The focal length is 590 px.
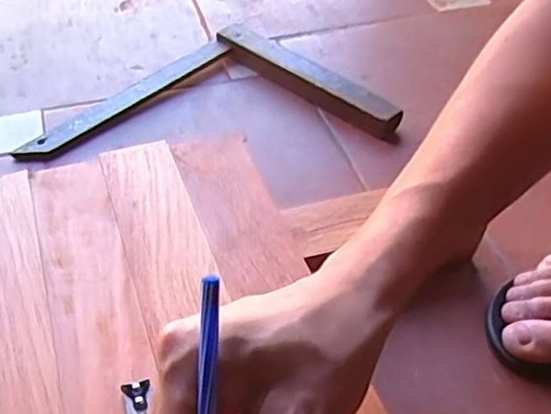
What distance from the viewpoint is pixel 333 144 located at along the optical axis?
2.133 ft

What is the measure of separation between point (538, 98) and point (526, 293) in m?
0.209

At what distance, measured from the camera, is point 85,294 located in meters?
0.350

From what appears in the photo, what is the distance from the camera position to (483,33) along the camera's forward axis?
82.4 centimetres

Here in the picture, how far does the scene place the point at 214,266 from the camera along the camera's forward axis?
370 millimetres

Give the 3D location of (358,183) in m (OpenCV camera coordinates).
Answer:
(0.080, -0.021, 0.619)

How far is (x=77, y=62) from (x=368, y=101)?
0.355 m

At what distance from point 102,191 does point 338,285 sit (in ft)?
0.750

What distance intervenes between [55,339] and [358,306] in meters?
0.184

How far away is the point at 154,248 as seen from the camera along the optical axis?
1.250 ft

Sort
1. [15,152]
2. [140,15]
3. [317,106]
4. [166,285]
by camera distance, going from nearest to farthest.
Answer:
[166,285], [15,152], [317,106], [140,15]

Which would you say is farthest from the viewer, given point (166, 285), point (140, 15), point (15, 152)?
point (140, 15)

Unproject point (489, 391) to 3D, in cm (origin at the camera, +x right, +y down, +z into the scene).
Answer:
(15.5, 13.7, 44.1)

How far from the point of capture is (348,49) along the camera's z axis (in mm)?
786

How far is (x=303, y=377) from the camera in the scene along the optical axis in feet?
0.734

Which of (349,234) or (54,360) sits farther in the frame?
(349,234)

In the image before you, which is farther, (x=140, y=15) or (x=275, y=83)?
(x=140, y=15)

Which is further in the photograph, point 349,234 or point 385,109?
point 385,109

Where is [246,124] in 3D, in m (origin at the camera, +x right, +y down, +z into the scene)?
(-0.035, -0.087, 0.661)

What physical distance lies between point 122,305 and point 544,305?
0.315m

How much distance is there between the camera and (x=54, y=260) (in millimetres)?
372

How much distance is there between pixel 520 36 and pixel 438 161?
91 millimetres

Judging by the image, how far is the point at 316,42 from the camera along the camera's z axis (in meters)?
0.790
